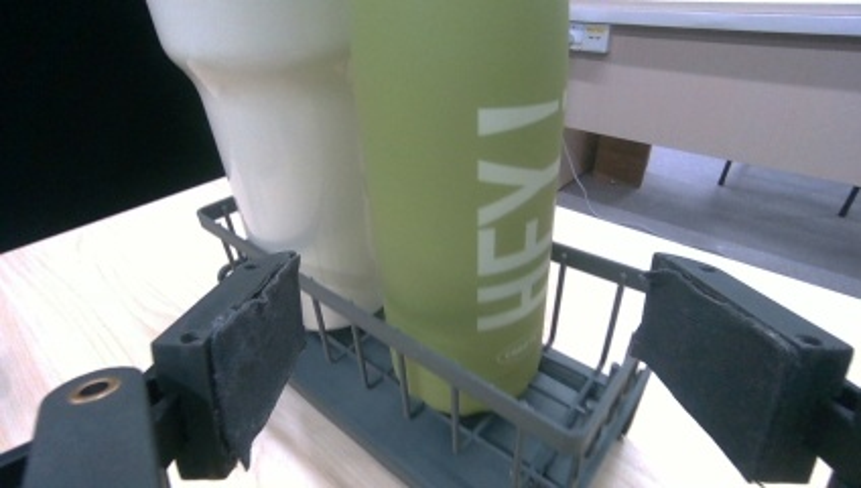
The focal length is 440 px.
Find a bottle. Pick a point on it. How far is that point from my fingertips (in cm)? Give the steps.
Where the fingertips would meet: at (464, 269), depth: about 11.2 cm
Bottle: at (457, 184), depth: about 13.1 cm
Ahead = object depth - fingertip depth = 13.1 - 11.2 = 1.9 cm
Right of the fingertips: about 0.0 cm
Down from the fingertips: about -2.4 cm
Total distance = sqrt(ahead^2 + right^2 + down^2) = sqrt(1.9^2 + 0.0^2 + (-2.4)^2) = 3.1 cm
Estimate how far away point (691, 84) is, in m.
1.341
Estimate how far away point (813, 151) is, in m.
1.233
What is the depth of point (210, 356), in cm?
6.5
